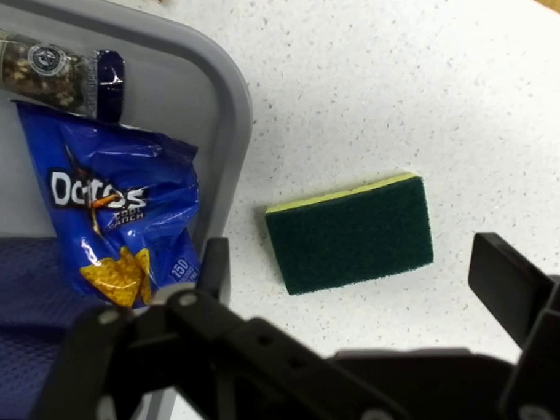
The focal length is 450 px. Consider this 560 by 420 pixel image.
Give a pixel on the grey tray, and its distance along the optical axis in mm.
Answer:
[236, 106], 274 mm

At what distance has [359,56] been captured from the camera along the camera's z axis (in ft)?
0.921

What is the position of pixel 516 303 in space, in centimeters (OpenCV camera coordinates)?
(6.9, 2.7, 13.3)

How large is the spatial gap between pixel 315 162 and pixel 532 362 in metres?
0.237

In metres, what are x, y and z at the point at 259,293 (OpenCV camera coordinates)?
(-0.016, 0.066, 0.357)

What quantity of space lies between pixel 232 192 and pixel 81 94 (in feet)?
0.364

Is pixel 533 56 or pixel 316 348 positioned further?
pixel 316 348

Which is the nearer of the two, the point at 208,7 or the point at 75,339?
the point at 75,339

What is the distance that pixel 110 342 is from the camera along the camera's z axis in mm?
96

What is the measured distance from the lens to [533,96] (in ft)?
0.967

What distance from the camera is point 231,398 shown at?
0.095 metres

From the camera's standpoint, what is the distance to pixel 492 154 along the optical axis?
1.022 ft

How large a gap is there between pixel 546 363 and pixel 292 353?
45mm

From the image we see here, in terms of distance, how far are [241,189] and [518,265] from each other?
8.33 inches

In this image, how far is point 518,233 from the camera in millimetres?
339

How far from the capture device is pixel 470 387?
0.280ft

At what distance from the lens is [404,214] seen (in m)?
0.311

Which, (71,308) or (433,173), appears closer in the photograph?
(433,173)
